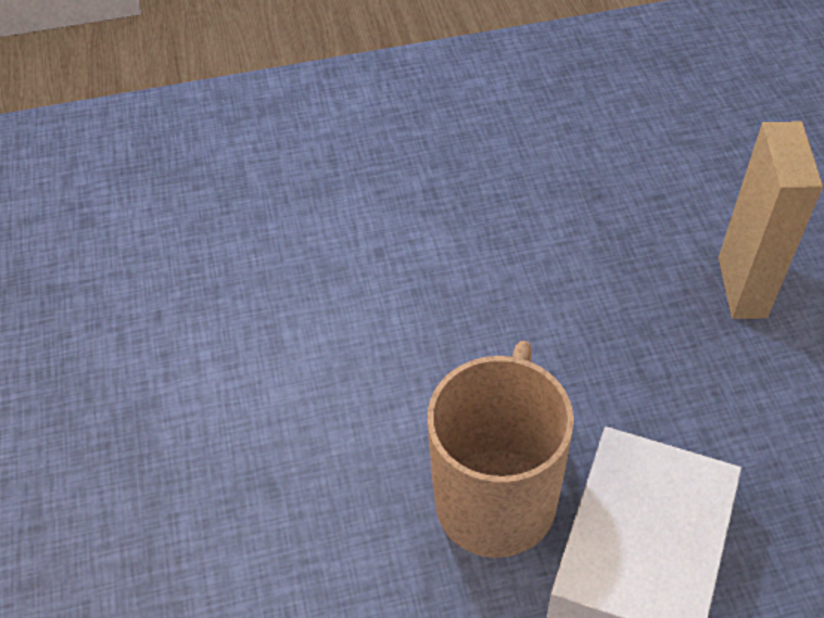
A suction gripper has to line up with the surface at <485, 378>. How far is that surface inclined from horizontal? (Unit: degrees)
90°
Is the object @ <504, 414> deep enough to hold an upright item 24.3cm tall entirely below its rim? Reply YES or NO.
NO
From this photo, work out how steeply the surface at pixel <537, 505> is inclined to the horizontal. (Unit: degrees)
89°
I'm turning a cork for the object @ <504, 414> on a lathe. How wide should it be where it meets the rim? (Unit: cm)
8.0cm
